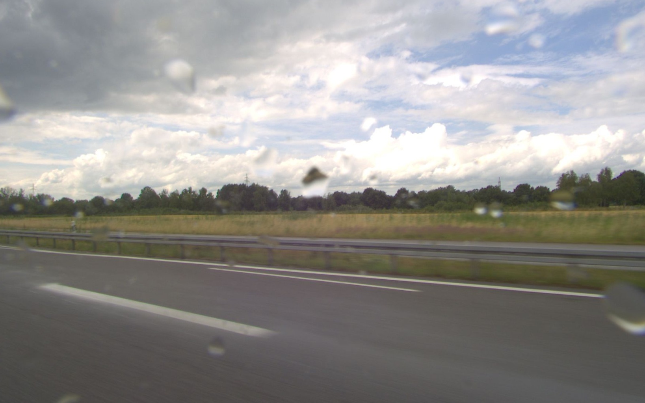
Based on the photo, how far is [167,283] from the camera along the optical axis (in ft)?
27.9

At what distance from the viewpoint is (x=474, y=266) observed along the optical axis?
990 cm

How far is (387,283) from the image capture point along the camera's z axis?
8716 mm

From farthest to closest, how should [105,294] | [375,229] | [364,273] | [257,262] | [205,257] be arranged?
[375,229] > [205,257] > [257,262] > [364,273] > [105,294]

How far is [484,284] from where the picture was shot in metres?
8.70

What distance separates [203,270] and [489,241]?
43.3 ft

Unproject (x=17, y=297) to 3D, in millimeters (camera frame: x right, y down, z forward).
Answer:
(-5629, 1701, 6937)

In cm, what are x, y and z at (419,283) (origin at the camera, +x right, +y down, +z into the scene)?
(216, 176, 873)

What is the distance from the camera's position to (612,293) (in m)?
7.72

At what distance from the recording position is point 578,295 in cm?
755

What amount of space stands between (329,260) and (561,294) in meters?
7.50

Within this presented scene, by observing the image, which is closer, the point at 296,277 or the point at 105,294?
the point at 105,294

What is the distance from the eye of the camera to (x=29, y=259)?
42.1 feet

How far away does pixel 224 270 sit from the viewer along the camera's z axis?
1060cm

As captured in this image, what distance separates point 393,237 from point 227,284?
1379 cm

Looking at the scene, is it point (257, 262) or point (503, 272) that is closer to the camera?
point (503, 272)

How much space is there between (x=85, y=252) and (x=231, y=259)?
7.03m

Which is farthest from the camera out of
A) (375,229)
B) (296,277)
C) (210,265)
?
(375,229)

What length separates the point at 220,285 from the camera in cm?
817

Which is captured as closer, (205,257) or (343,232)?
(205,257)

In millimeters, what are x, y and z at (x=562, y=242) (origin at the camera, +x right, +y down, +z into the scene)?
(10204, 1680, 16753)

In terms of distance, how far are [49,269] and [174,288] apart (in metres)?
5.12

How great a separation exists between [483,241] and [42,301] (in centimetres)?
1677
